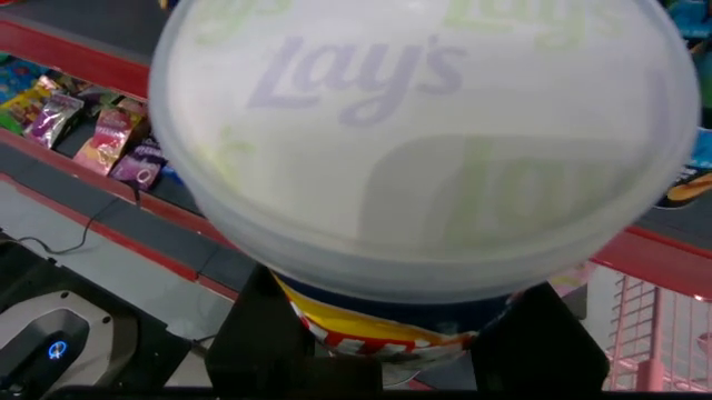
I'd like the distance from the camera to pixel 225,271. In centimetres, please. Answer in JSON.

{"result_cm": 112.8}

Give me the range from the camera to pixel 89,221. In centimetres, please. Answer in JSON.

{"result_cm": 125.1}

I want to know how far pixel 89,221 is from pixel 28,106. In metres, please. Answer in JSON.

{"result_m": 0.459}

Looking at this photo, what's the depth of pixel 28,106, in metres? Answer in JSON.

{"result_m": 0.925}

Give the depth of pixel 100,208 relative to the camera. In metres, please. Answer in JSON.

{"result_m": 1.262}

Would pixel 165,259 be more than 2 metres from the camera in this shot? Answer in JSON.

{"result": false}

